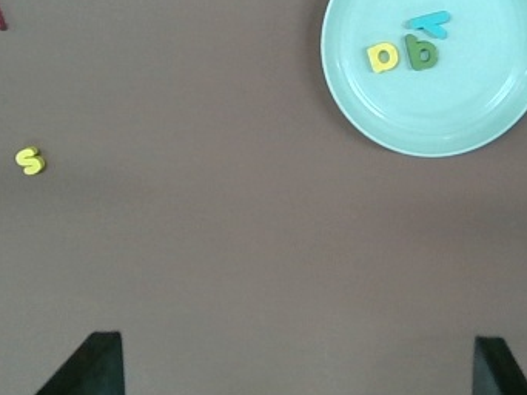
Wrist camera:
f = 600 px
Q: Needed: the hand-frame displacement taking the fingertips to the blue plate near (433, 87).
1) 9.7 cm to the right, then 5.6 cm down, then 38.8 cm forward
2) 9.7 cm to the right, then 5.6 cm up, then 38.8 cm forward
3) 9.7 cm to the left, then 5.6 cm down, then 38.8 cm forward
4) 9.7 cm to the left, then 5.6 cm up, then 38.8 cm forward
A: 2)
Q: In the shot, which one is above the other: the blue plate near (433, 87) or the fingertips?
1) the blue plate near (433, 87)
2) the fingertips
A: 1)
